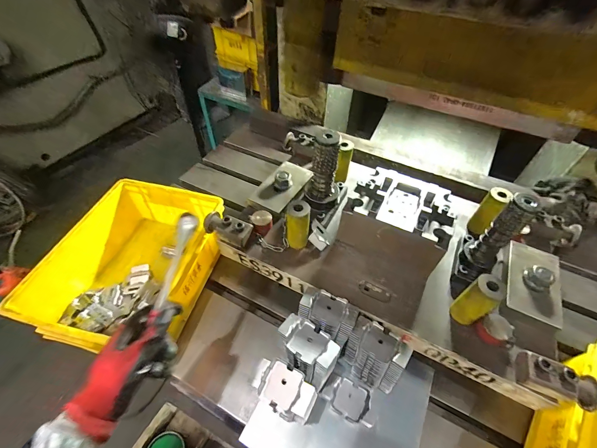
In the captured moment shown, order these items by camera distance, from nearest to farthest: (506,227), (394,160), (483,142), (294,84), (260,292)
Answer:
(294,84), (506,227), (260,292), (394,160), (483,142)

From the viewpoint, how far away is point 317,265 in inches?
21.08

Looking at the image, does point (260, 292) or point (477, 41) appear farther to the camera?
point (260, 292)

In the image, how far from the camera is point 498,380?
428 millimetres

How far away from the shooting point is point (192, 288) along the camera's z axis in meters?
0.603

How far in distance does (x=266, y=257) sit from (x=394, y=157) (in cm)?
53.5

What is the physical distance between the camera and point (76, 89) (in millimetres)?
2215

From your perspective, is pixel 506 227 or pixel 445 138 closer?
pixel 506 227

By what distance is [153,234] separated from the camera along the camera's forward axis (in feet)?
2.502

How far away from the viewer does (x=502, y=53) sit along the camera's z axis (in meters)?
0.240

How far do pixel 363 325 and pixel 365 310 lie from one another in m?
0.037

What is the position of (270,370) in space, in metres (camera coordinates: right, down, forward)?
(-0.040, 0.210, 0.412)

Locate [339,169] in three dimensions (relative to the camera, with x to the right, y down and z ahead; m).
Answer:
(0.091, -0.119, 0.632)

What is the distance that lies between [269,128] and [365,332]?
2.500 ft

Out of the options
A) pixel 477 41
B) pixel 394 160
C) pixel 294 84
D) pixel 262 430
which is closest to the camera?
pixel 477 41

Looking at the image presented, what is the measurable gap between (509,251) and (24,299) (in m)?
0.881

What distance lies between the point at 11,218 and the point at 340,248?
2.583 m

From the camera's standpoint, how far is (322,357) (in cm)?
41.1

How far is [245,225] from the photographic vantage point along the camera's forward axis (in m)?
0.539

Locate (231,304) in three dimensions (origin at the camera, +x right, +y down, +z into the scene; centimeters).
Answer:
(-14.2, 16.9, 60.9)

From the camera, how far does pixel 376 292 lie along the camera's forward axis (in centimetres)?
50.8

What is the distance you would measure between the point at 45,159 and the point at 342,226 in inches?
103.53

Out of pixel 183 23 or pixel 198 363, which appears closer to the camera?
pixel 198 363
